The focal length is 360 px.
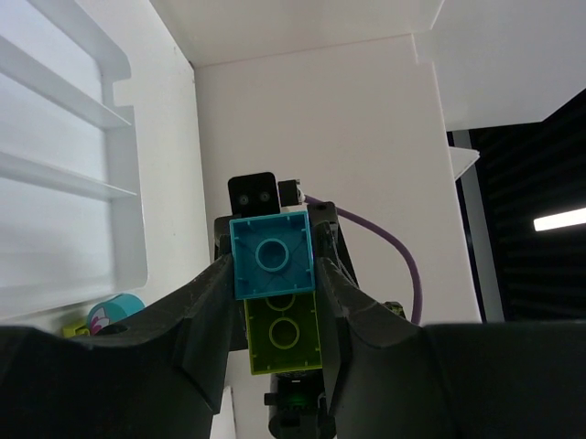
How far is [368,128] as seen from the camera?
796mm

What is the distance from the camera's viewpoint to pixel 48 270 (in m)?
0.29

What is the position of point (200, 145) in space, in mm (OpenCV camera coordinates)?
(-214, -178, 809)

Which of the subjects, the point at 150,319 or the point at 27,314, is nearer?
the point at 150,319

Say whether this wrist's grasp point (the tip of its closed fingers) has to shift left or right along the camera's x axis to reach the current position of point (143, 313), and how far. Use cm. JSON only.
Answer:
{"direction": "left", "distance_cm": 3.1}

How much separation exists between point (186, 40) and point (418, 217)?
0.61 m

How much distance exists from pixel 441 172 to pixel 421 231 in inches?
5.51

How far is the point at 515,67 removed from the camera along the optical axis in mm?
981

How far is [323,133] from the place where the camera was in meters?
0.80

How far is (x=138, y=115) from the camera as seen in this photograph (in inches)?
19.35

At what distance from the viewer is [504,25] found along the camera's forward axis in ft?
2.64

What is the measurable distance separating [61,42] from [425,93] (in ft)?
2.31

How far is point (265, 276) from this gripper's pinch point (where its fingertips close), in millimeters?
8

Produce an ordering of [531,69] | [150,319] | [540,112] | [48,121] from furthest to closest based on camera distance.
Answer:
[540,112]
[531,69]
[48,121]
[150,319]

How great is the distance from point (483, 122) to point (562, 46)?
424 mm

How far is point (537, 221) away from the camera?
3.13 metres

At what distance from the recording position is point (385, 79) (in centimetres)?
80.7

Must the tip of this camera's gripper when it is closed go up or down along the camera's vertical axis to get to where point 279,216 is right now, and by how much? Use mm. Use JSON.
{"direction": "up", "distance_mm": 20}

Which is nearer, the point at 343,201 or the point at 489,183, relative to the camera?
the point at 343,201

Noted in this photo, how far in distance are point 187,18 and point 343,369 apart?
2.486 feet

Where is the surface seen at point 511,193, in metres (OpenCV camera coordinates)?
(2.163, -0.311, 3.546)

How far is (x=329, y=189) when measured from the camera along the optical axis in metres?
0.79

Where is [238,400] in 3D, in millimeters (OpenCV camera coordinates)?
(-119, 370, 750)

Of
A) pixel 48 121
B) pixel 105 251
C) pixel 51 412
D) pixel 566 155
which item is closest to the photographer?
pixel 51 412

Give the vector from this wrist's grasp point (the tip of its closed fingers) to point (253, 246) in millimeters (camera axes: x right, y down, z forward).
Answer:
(-12, -7, 1)

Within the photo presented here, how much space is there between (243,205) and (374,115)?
23.21 inches

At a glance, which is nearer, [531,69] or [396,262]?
[396,262]
